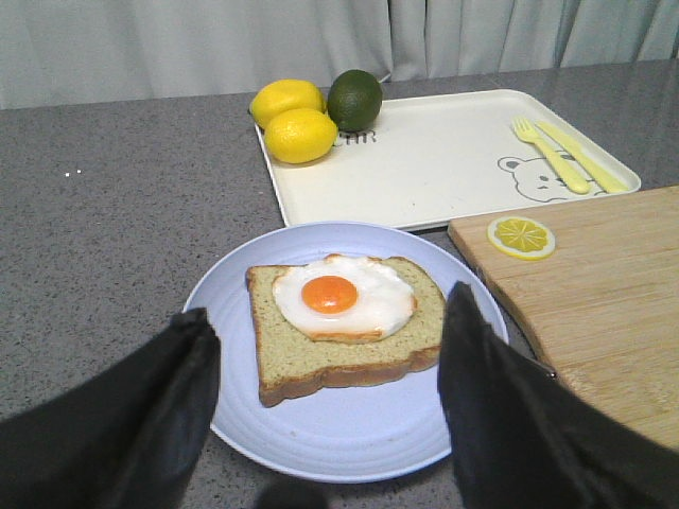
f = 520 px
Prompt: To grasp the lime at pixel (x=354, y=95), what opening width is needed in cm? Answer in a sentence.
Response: Width-wise, the lime at pixel (x=354, y=95) comes in at 6.4 cm.

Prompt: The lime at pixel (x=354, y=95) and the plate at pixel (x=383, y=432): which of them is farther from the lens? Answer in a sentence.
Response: Of the lime at pixel (x=354, y=95) and the plate at pixel (x=383, y=432), the camera is farther from the lime.

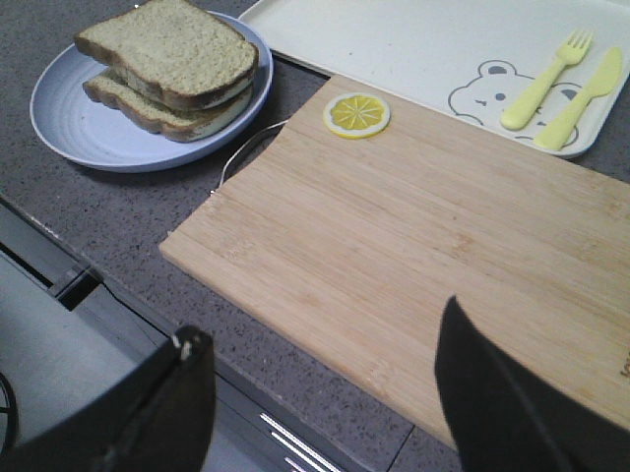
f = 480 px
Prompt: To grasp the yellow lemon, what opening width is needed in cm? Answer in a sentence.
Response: Width-wise, the yellow lemon comes in at 5.8 cm.

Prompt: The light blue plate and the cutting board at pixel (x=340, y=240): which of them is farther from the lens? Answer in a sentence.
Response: Of the light blue plate and the cutting board at pixel (x=340, y=240), the camera is farther from the light blue plate.

